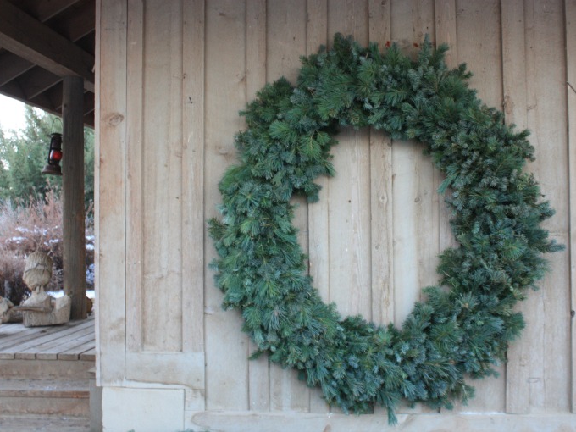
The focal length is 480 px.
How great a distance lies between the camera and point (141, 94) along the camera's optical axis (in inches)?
89.7

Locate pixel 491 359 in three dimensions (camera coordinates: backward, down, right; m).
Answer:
(-2.04, 0.62, 0.88)

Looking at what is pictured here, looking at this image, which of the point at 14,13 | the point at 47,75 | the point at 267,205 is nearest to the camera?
the point at 267,205

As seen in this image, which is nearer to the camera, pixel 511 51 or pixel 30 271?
pixel 511 51

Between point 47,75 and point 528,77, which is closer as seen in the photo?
point 528,77

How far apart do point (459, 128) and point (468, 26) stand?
0.56 meters

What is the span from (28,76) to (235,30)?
3.64m

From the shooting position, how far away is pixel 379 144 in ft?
7.28

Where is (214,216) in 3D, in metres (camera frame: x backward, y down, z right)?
(-2.24, 0.00, -0.34)

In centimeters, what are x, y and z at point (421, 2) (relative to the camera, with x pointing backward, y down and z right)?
(-222, -100, 62)

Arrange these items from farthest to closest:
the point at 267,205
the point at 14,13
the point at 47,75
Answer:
the point at 47,75 → the point at 14,13 → the point at 267,205

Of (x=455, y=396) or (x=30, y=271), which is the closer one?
(x=455, y=396)

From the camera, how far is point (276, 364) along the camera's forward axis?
220cm

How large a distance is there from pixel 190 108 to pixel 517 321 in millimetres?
1747

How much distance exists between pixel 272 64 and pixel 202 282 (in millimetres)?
1076

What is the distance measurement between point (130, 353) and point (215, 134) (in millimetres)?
1107

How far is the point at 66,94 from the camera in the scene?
429 centimetres

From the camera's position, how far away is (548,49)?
7.10 feet

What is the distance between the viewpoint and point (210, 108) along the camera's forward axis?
2.27 metres

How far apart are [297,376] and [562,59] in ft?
6.20

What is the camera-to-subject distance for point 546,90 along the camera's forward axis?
7.07 ft

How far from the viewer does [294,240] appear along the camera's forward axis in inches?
83.9

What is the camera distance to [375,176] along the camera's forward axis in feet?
7.26
